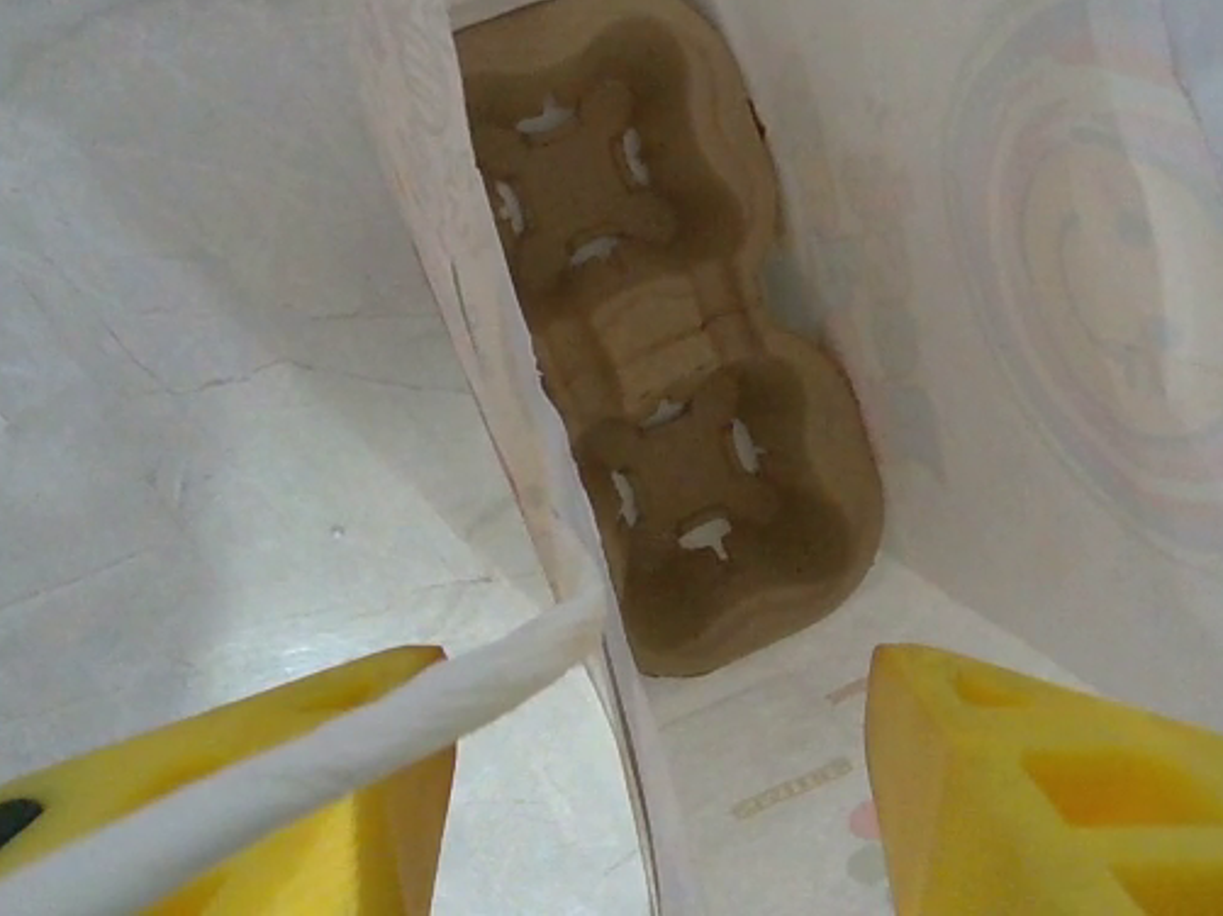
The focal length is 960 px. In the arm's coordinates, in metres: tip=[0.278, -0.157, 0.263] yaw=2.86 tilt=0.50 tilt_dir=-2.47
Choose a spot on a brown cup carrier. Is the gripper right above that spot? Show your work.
Brown cup carrier: at (717, 434)
Where the gripper would land: (434, 406)
Error right in the picture: about 0.100 m
Error up in the picture: about -0.014 m
Picture right, in the arm's axes = (cos(yaw), sin(yaw)) = (cos(2.86), sin(2.86)) = (-0.961, 0.278)
Picture up, in the arm's axes = (-sin(yaw), cos(yaw)) = (-0.278, -0.961)
Move = error right * picture right + error up * picture up = 0.100 * (-0.961, 0.278) + (-0.014) * (-0.278, -0.961) = (-0.092, 0.041) m
Target = tip + move = (0.278, -0.157) + (-0.092, 0.041) = (0.186, -0.116) m
Length of the move = sqrt((-0.092)^2 + 0.041^2) = 0.101 m
Lined up (within 0.02 m)? 0.101 >= 0.02, so no
